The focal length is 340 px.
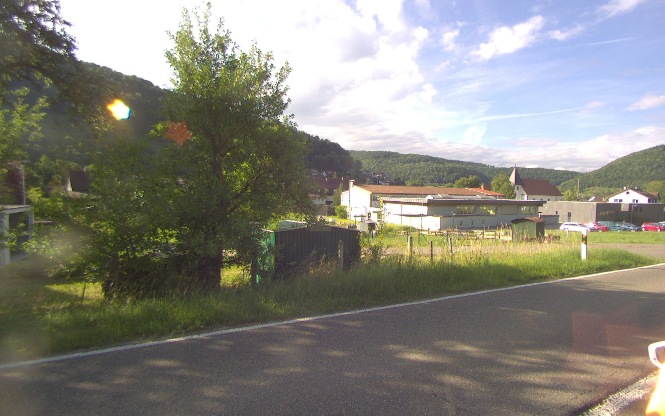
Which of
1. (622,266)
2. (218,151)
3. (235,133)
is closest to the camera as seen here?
(235,133)

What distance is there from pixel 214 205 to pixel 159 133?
2239 mm

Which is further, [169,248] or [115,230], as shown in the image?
[169,248]

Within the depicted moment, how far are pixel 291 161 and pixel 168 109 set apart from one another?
2.44 meters

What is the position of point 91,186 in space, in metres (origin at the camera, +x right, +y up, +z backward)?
(-4.09, 0.38, -5.73)

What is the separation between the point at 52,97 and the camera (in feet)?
22.0

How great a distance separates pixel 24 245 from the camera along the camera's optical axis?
18.2 ft

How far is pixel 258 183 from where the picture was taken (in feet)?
25.0

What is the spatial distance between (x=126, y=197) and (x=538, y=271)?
8701mm

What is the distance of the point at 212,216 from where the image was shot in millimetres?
6043

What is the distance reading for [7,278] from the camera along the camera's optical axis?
37.2ft

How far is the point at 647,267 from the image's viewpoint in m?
9.45

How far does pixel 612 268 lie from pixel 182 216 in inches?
420

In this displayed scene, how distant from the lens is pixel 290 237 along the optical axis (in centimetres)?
865

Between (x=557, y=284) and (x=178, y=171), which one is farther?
(x=557, y=284)

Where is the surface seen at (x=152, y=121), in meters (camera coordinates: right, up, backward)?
(-3.49, 1.64, -6.54)

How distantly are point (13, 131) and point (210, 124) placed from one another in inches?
307

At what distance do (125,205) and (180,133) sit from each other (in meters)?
1.71

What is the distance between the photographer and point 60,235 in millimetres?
5664

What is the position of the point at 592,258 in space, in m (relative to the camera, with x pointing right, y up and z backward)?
(7.25, -1.30, -9.60)

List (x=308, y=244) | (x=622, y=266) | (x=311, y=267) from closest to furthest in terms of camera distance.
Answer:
1. (x=311, y=267)
2. (x=308, y=244)
3. (x=622, y=266)

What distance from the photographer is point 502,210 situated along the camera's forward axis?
67.3m
